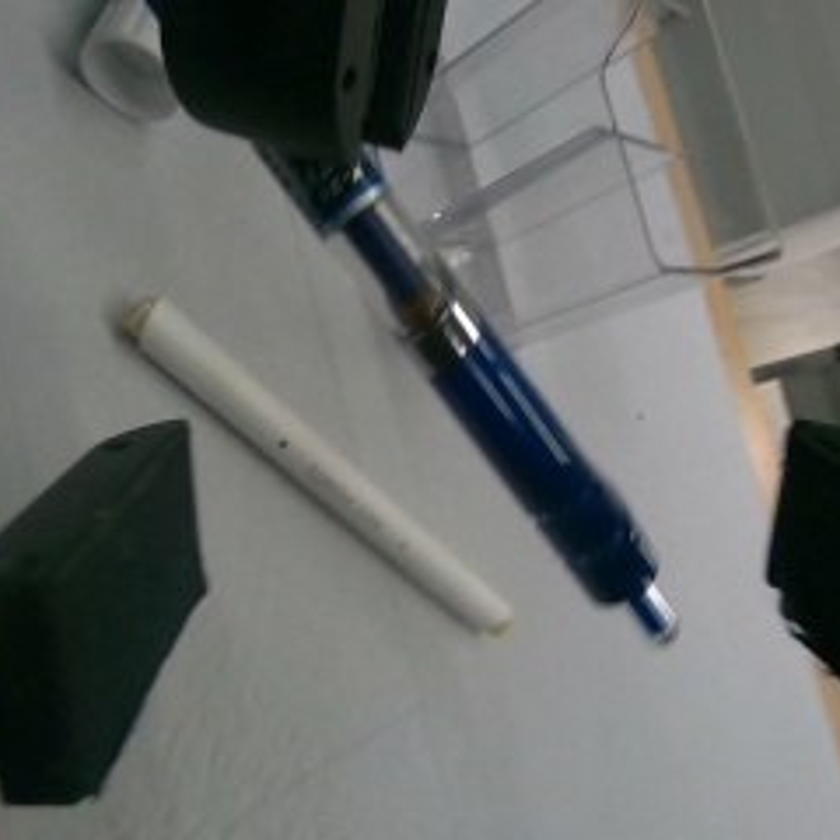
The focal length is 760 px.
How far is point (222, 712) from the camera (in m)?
0.178
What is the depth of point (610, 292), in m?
0.208
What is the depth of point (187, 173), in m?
0.205
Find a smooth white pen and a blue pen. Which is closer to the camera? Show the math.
Smooth white pen: at (166, 334), depth: about 17.9 cm
Blue pen: at (341, 194), depth: about 9.5 cm
Compare the depths: 9.5 < 17.9
Closer: blue pen
